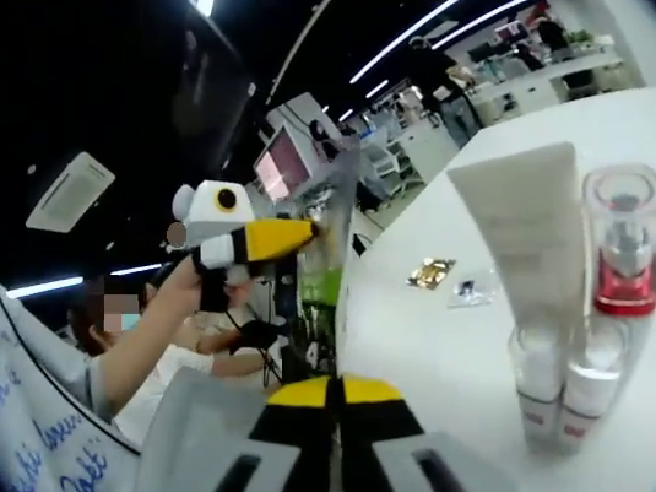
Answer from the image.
As for the point at (397, 43) and the point at (369, 84), the farther away is the point at (369, 84).
From the point at (402, 168) to the point at (443, 203) it is 2.9 meters.
Of the point at (353, 71) and the point at (443, 203), the one with the larger depth is the point at (353, 71).
Between the point at (397, 43) and the point at (353, 71), the distance is 1.1 meters.
The point at (402, 168) has a depth from the camera of 3.2 meters.
